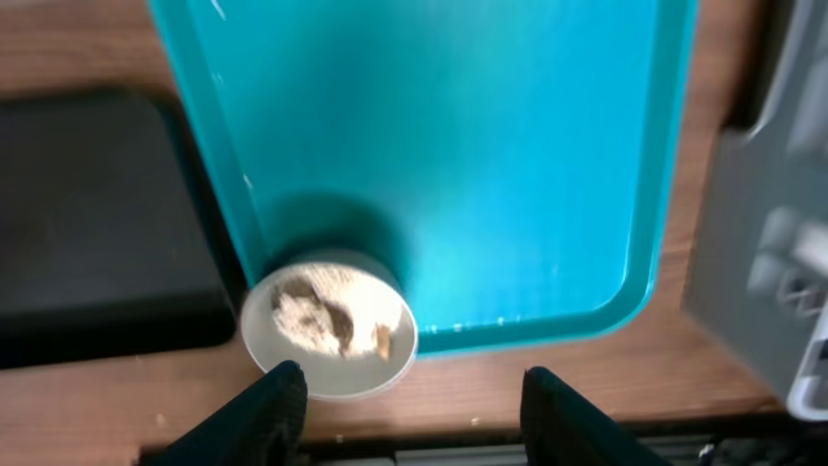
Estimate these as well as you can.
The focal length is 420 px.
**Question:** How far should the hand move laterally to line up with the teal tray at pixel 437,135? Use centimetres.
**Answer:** Right: 1.5 centimetres

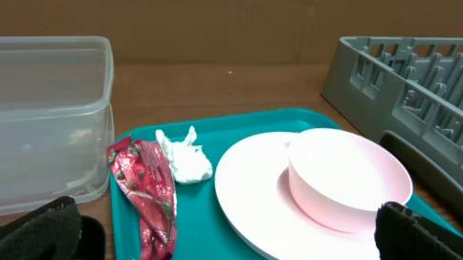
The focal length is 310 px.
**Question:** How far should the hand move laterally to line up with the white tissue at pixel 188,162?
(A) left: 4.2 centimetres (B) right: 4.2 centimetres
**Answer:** (A) left: 4.2 centimetres

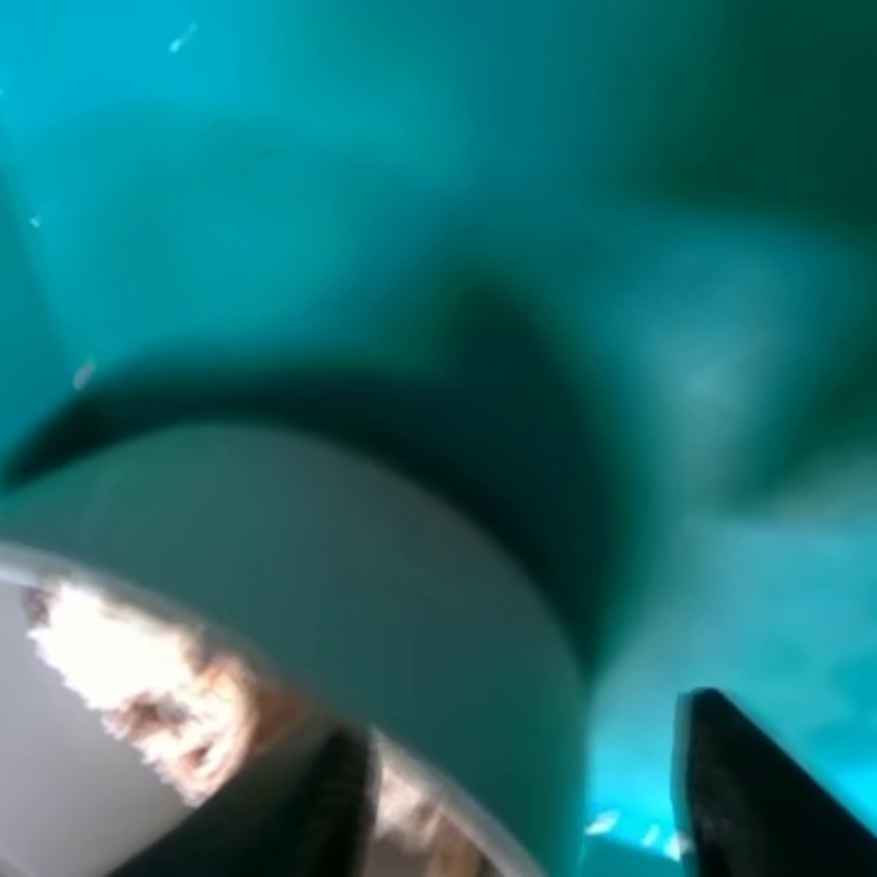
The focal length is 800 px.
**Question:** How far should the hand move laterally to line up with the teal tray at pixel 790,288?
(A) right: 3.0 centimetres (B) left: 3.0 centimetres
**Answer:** (A) right: 3.0 centimetres

